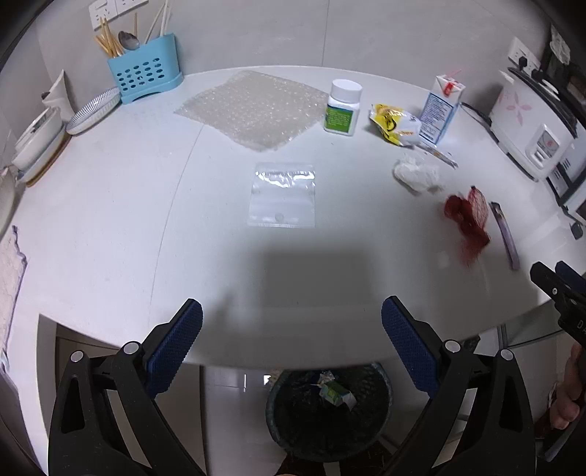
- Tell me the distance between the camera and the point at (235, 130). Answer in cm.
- ~26.2 centimeters
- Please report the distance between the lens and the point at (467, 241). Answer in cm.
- ~19.2 centimeters
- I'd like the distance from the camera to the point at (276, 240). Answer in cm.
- ~19.0 centimeters
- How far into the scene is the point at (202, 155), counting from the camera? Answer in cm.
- ~24.0 centimeters
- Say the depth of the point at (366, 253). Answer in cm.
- ~18.6 centimeters
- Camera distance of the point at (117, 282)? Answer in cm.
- ~16.4 centimeters
